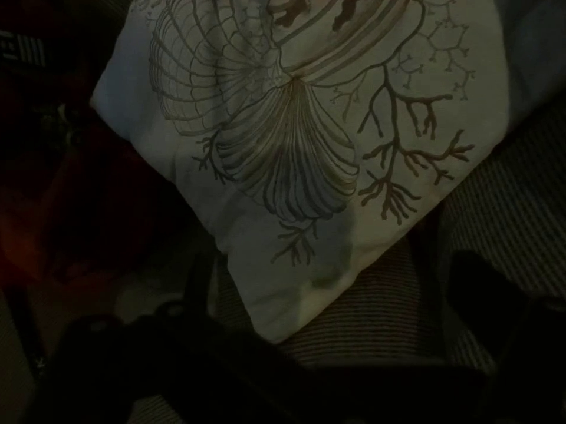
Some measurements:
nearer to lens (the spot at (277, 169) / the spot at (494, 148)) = The spot at (494, 148)
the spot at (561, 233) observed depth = 30.7 cm
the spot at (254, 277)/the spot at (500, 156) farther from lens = The spot at (254, 277)
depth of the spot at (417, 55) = 35.6 cm
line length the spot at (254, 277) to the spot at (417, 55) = 26.1 cm
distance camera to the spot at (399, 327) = 40.6 cm
